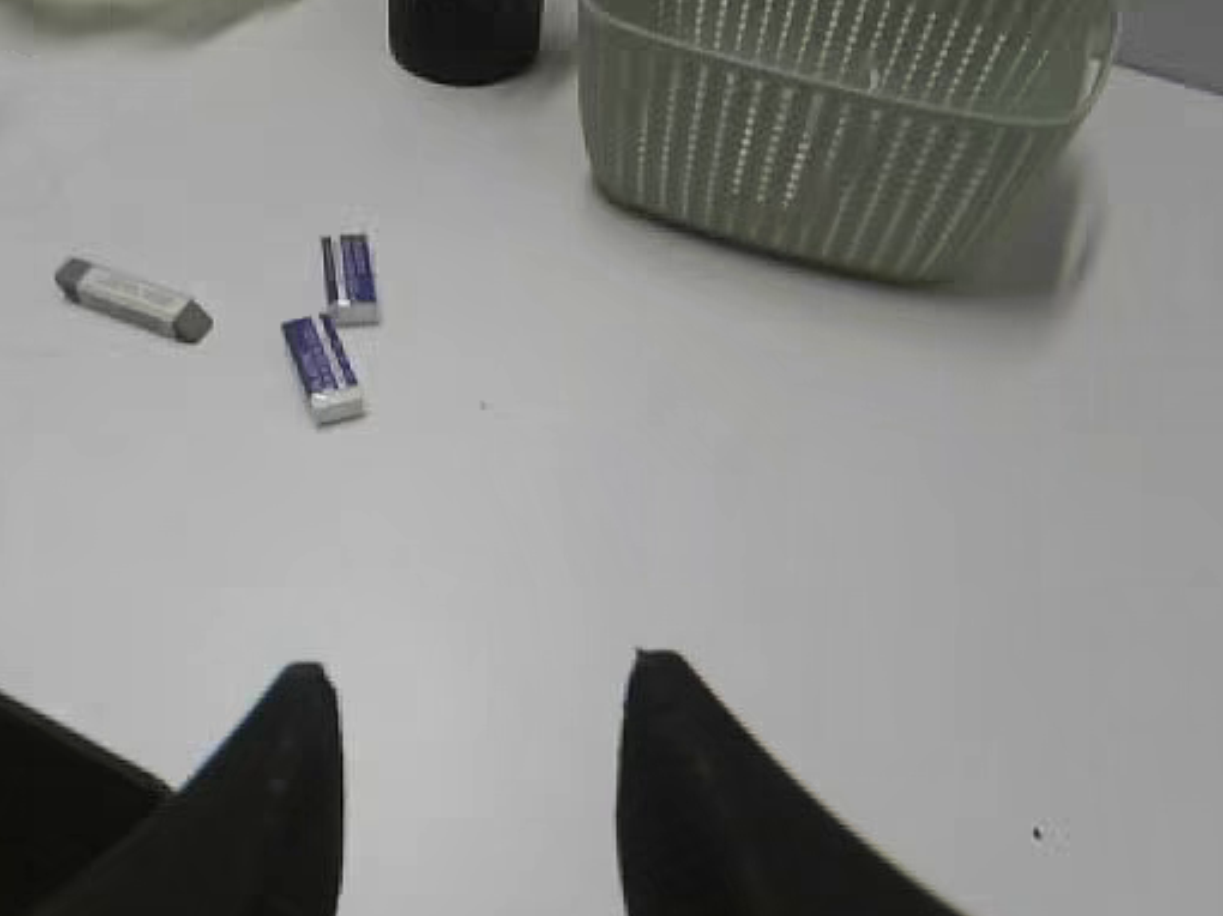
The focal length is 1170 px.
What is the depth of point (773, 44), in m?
0.585
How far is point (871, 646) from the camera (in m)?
0.396
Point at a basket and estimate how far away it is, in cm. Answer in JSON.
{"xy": [859, 123], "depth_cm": 44.5}
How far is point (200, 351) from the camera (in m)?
0.467
